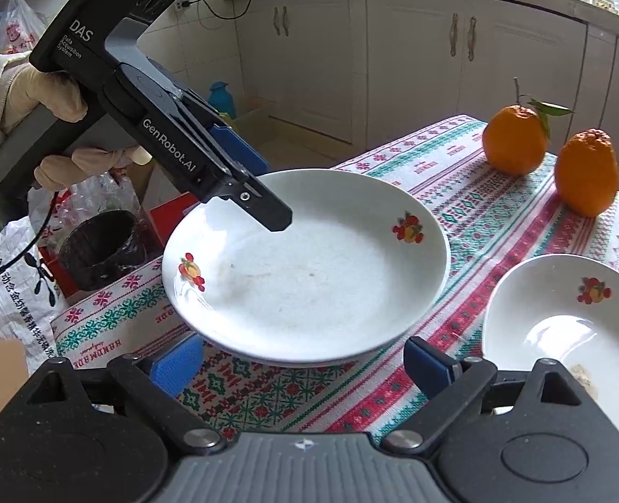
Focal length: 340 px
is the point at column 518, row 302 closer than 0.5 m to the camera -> Yes
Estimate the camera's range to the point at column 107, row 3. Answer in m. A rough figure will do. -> 0.11 m or so.
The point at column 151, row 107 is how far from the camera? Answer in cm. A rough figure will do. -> Maybe 14 cm.
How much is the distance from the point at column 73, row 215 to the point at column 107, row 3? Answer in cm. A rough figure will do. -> I'd say 102 cm.
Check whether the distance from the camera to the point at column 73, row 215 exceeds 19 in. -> Yes
